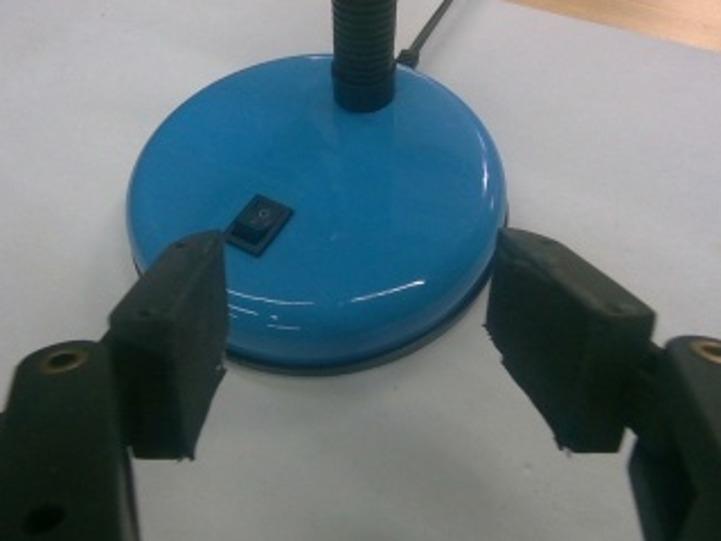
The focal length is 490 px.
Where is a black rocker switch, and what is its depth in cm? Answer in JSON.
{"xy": [260, 224], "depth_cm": 15.8}
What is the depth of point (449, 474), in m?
0.140
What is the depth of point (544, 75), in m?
0.231
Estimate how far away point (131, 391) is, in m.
0.074
